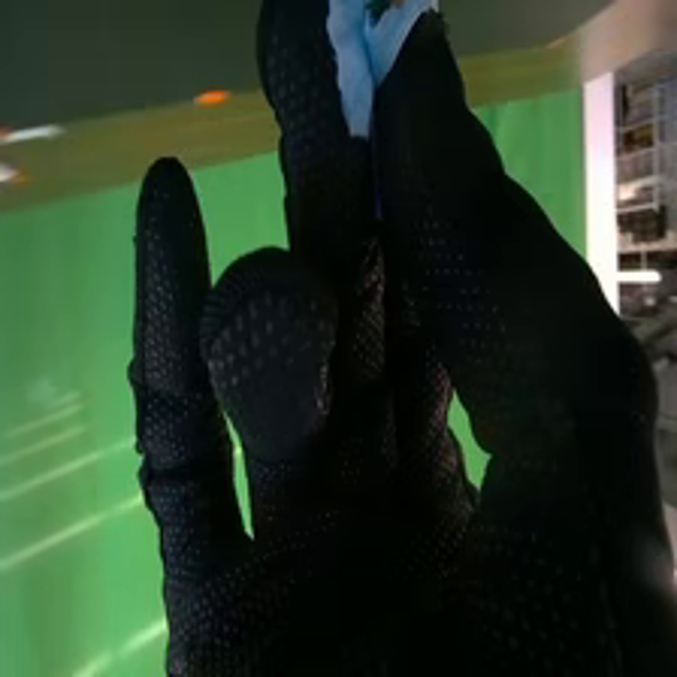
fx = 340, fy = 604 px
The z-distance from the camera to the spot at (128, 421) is 44.5 cm.
